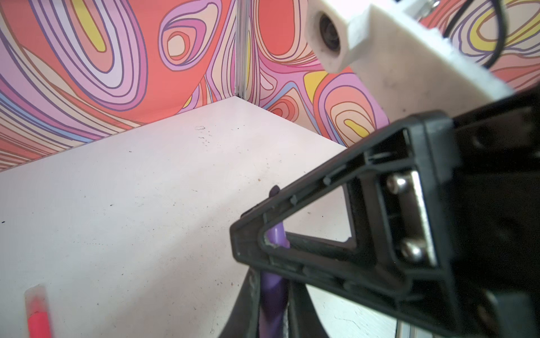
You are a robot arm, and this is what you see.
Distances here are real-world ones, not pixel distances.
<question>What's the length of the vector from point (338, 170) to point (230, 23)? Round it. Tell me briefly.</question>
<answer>82 centimetres or so.</answer>
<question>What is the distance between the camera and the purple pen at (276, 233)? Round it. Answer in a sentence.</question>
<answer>It's 8 centimetres away.</answer>
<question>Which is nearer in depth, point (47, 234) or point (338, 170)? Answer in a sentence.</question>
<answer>The closer one is point (338, 170).</answer>
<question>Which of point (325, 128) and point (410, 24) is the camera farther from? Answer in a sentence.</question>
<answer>Point (325, 128) is further.</answer>
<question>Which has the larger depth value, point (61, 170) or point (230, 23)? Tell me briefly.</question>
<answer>Point (230, 23).</answer>
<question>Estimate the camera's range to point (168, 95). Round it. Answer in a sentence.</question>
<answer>The camera is 62 centimetres from point (168, 95).</answer>
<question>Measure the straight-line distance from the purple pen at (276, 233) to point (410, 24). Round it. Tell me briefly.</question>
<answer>Around 10 centimetres, point to point.</answer>
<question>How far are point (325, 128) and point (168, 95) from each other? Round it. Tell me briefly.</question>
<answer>56 centimetres</answer>
